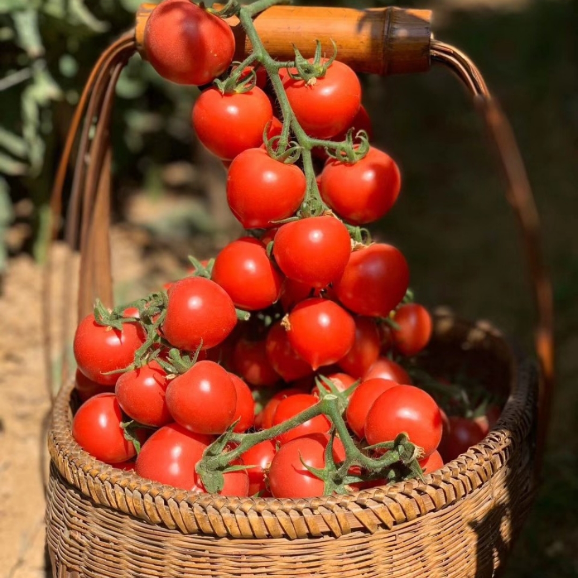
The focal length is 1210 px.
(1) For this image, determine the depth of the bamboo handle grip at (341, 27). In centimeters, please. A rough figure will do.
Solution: roughly 60cm
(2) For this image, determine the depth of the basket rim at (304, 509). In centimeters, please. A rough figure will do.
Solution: roughly 51cm
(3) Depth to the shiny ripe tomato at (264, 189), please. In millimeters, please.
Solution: roughly 555mm
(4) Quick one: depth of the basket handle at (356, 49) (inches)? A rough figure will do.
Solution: roughly 23in
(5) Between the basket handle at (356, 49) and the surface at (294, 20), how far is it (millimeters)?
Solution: roughly 34mm
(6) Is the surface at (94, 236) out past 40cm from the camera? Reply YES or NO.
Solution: YES
